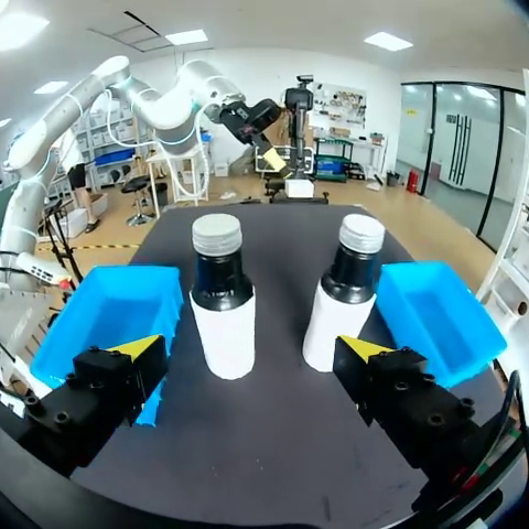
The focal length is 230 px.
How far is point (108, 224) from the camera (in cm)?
229.9
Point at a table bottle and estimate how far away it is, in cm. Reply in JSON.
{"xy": [345, 297], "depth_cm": 20.6}
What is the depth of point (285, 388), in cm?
25.7
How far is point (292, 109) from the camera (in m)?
2.16
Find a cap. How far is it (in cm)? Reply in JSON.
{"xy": [218, 230], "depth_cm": 17.3}
